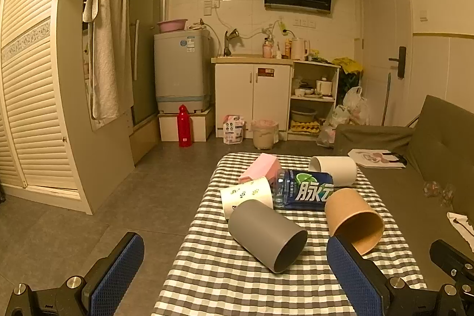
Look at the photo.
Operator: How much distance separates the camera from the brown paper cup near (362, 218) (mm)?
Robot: 326 millimeters
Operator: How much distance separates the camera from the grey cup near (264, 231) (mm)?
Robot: 275 millimeters
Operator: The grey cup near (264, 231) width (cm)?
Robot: 6.5 centimeters
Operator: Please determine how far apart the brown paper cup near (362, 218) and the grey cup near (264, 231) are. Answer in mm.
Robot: 186 millimeters
